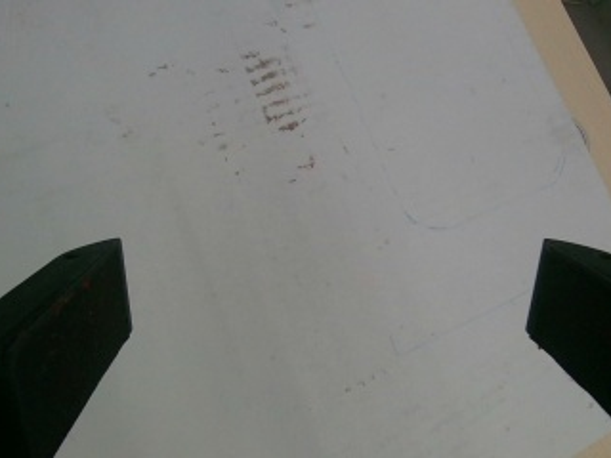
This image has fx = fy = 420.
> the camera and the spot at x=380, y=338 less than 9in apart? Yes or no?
no
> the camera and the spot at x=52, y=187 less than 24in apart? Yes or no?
yes
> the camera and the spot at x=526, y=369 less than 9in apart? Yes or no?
no
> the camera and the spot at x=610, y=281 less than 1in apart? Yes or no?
no
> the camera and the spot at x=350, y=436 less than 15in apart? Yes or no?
yes
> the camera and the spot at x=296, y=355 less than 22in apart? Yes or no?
yes
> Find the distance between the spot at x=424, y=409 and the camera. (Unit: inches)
11.9in
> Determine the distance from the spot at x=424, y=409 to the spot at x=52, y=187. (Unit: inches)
11.9in
